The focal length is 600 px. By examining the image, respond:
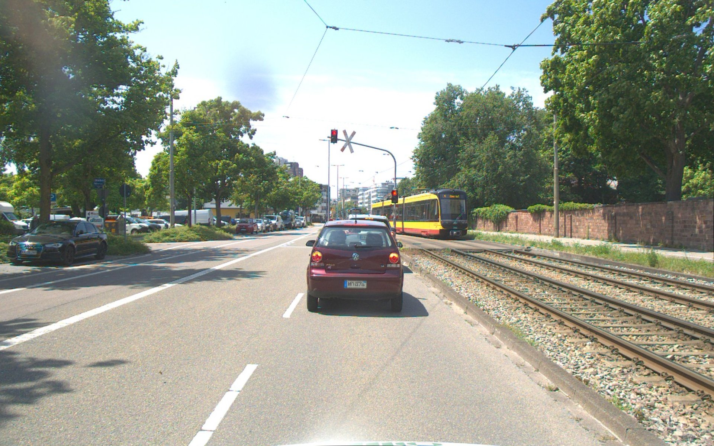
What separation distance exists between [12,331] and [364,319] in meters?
4.77

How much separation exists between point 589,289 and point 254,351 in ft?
30.9

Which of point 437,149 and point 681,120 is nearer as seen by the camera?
point 681,120

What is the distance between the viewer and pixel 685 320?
8.75m

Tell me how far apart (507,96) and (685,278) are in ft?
210

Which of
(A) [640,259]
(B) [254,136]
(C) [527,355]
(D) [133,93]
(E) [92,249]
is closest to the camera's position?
(C) [527,355]

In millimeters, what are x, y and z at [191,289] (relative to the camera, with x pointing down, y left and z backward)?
(1385, 3532, -12385)

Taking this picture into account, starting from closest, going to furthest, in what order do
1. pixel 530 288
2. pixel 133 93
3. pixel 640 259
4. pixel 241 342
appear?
pixel 241 342 < pixel 530 288 < pixel 640 259 < pixel 133 93

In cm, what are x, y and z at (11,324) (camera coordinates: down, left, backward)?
(140, 492, -842)

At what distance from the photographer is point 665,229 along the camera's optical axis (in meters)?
28.2

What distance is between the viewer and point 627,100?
993 inches

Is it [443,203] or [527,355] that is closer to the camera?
[527,355]

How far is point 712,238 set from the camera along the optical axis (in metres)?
24.6

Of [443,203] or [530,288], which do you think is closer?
[530,288]

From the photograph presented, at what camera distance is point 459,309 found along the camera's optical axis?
34.4 feet

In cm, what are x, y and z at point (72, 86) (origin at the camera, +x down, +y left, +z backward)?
(-519, 1184, -2447)

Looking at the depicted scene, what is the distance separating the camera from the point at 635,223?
3126 centimetres

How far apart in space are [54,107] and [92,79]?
2408mm

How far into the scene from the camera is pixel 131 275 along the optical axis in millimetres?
16046

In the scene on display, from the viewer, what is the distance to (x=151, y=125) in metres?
27.1

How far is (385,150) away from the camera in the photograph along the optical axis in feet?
116

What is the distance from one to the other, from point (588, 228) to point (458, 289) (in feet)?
89.8

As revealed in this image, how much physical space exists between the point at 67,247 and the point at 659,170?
87.4 feet
